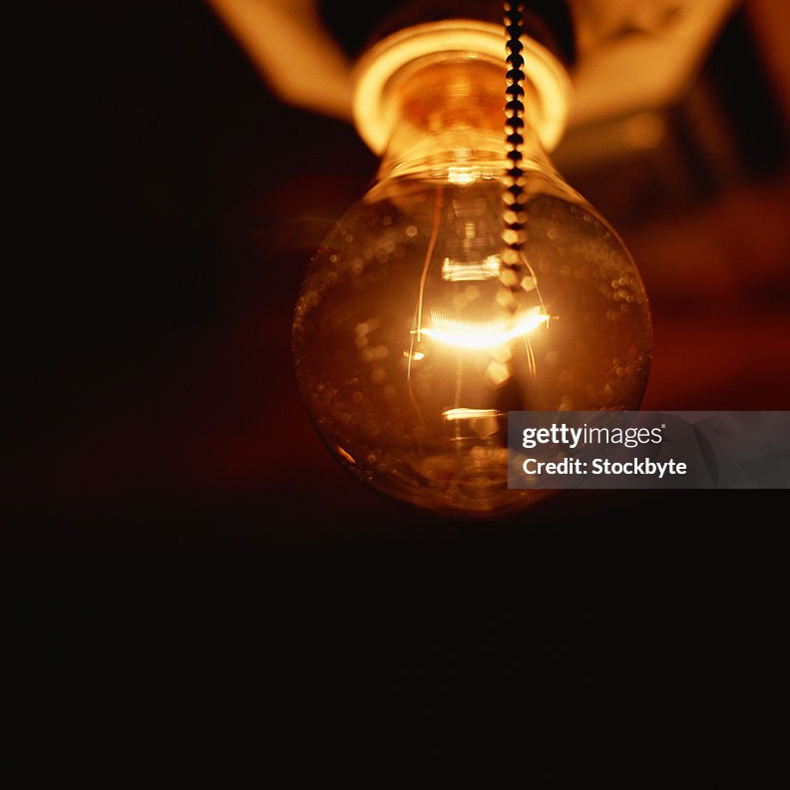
Operator: Report the longest visible dimension of the glowing filament @ [483, 330]. No need to be exact. Use a full sentence.
Robot: Based on the photo, the length of the glowing filament @ [483, 330] is estimated at 2 cm.
Operator: Report the longest visible dimension of the glowing ring of light @ [454, 42]. No need to be exact. Use a full sentence.
Robot: Based on the photo, the length of the glowing ring of light @ [454, 42] is estimated at 4 cm.
Operator: How wide is the light bulb @ [445, 289] from the gripper's point of view? No need to be exact. Use a full sentence.
Robot: Side to side, the width of the light bulb @ [445, 289] is about 6 cm.
Operator: depth from camera for the light bulb @ [445, 289]
No need to be exact. Use a full sentence.
Robot: The camera depth at the light bulb @ [445, 289] is 16 cm.
